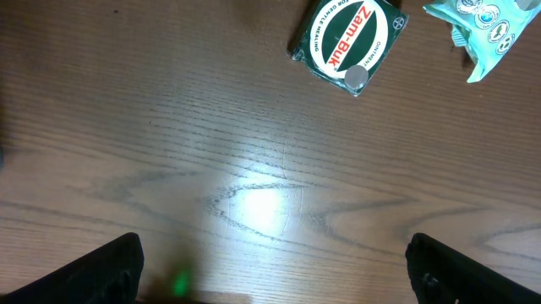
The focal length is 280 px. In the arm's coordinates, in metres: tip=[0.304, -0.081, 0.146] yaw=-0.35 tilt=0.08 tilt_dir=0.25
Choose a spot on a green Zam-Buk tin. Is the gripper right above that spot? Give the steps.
Green Zam-Buk tin: at (352, 28)
Where the gripper would land: (260, 118)
Error right in the image ~ 0.062 m
Error up in the image ~ 0.074 m
Image right, in the arm's axes = (cos(yaw), sin(yaw)) = (cos(-0.35), sin(-0.35)) = (0.939, -0.343)
Image up, in the arm's axes = (-sin(yaw), cos(yaw)) = (0.343, 0.939)
Move = error right * image right + error up * image up = 0.062 * (0.939, -0.343) + 0.074 * (0.343, 0.939) = (0.084, 0.048) m
Target = tip + move = (0.304, -0.081) + (0.084, 0.048) = (0.388, -0.033) m
Length of the move = sqrt(0.084**2 + 0.048**2) = 0.097 m
Lined up (within 0.02 m)? 0.097 >= 0.02, so no
